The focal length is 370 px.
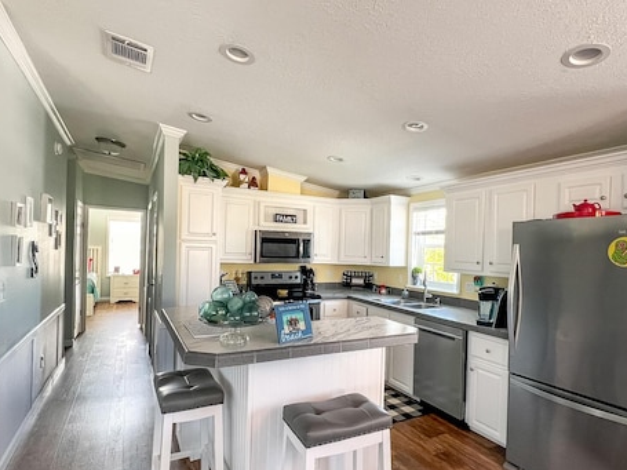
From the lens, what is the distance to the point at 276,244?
14.8 feet

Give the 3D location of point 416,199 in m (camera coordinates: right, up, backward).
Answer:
(1.31, 0.45, -4.56)

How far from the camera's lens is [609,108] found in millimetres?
2130

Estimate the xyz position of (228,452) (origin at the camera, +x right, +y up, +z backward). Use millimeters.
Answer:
(-472, -1218, -2070)

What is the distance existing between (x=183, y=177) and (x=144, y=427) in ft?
7.64

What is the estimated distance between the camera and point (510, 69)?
190cm

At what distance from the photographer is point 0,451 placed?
2436 mm

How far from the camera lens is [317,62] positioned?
84.2 inches

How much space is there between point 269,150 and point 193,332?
2.50 metres

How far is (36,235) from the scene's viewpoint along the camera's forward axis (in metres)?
3.25

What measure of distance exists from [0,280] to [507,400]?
3465 millimetres

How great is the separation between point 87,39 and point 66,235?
3670mm

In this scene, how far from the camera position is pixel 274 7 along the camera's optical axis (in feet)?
5.63

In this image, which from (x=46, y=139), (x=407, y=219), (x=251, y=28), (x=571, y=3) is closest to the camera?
(x=571, y=3)

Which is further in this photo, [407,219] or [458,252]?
[407,219]

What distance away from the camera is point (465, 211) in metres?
3.48

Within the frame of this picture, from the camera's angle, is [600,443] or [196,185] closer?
[600,443]

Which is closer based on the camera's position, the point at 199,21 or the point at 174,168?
the point at 199,21

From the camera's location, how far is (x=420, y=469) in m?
2.44

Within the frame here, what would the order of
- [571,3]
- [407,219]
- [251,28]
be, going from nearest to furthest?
[571,3], [251,28], [407,219]

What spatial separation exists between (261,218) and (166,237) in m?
1.14

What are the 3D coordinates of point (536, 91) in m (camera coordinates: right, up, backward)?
(1.29, 0.83, -2.07)

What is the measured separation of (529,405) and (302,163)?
3136mm
